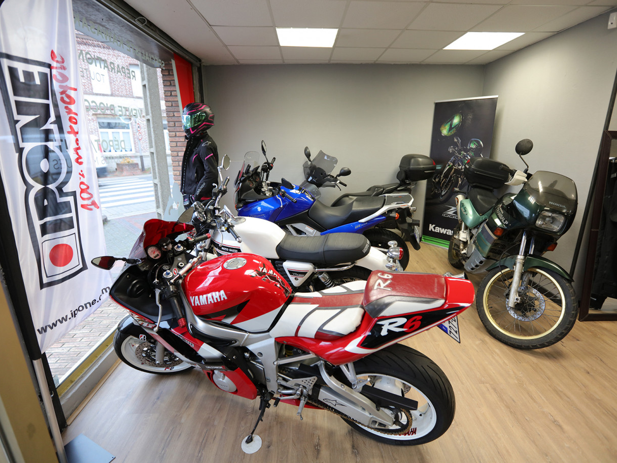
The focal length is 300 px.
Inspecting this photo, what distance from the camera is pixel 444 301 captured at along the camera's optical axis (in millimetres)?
1020

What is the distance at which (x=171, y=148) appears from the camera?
397 centimetres

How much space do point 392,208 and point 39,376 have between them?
238 cm

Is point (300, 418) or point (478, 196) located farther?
point (478, 196)

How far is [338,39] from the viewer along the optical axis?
117 inches

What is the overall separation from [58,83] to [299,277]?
1.49 m

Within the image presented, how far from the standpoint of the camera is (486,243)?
7.31ft

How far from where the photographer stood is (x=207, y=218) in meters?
1.60

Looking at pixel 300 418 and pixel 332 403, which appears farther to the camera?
pixel 300 418

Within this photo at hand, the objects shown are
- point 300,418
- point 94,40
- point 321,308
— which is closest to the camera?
point 321,308

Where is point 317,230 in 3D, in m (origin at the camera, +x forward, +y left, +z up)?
(2.85, -0.09, 0.01)

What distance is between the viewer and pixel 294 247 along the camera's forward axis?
1.92 m

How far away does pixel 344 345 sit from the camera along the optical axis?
1107 mm

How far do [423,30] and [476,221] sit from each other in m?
1.79

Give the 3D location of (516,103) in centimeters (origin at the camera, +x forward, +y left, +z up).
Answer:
(329, -234, 143)

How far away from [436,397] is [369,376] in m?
0.26

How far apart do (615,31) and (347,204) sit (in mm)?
2378

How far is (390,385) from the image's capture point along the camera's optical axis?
120 centimetres

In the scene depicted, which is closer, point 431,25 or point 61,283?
point 61,283

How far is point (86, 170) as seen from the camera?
1.37 meters

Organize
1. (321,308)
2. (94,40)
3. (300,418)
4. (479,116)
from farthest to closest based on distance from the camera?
1. (479,116)
2. (94,40)
3. (300,418)
4. (321,308)

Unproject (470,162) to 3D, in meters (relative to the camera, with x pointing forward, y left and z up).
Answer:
(2.90, -1.59, 0.68)

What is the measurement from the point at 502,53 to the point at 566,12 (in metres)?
1.18
